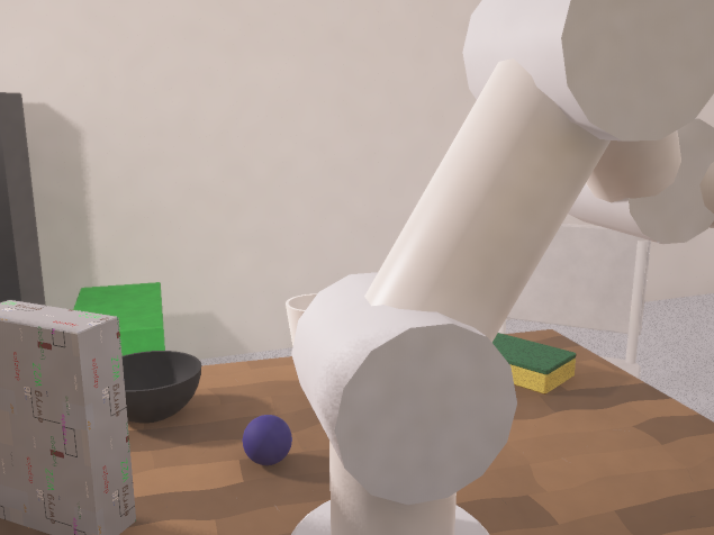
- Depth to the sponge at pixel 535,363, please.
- 29.3 inches
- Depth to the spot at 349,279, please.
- 17.2 inches
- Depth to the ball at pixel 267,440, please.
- 22.5 inches
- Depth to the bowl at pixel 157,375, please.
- 28.7 inches
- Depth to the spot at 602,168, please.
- 18.8 inches
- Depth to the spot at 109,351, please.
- 18.5 inches
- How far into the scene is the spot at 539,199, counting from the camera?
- 14.3 inches
